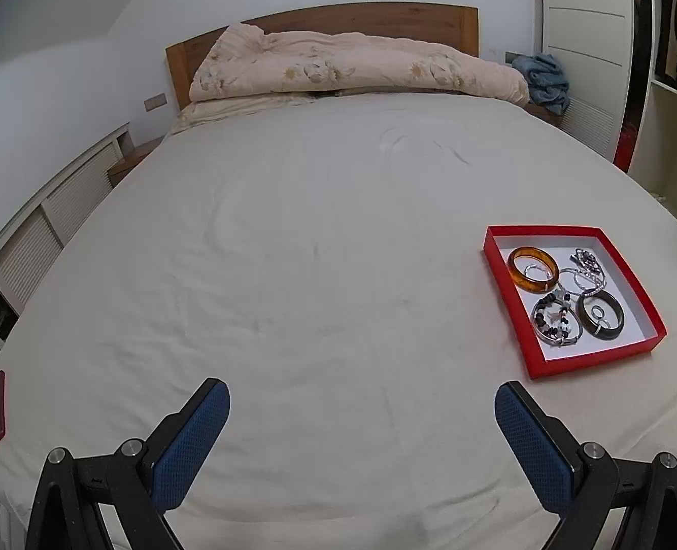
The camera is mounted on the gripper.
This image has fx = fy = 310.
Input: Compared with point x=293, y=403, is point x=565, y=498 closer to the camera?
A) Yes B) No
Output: A
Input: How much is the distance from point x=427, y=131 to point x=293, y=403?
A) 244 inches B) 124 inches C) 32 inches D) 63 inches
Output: C
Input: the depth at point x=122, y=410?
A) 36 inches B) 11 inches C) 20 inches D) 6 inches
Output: B
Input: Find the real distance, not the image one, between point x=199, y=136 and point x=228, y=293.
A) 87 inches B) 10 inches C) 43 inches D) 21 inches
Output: C
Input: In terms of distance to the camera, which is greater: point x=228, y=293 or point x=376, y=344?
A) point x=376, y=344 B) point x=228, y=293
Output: B
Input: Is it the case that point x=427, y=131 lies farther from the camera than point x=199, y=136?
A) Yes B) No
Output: B
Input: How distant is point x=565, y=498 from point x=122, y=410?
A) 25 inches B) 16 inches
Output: B
